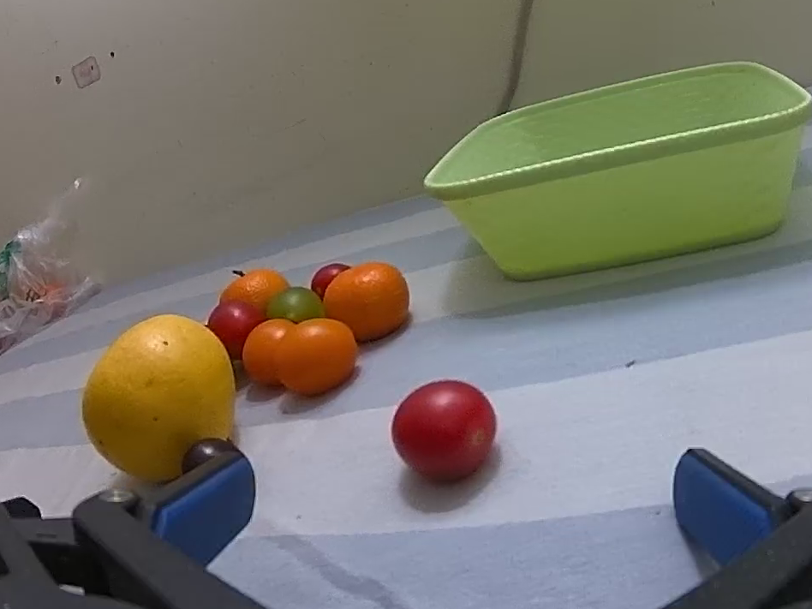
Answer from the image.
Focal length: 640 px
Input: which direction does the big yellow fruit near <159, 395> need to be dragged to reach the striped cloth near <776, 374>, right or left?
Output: Right
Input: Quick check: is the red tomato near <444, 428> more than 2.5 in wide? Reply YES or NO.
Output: NO
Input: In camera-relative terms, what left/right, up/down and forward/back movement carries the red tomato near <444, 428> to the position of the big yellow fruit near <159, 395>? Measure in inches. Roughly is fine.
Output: Left 4 in, up 0 in, forward 1 in
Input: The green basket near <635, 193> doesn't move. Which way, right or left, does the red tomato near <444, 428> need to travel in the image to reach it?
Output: Right
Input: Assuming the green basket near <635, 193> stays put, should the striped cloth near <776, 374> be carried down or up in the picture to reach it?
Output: Up
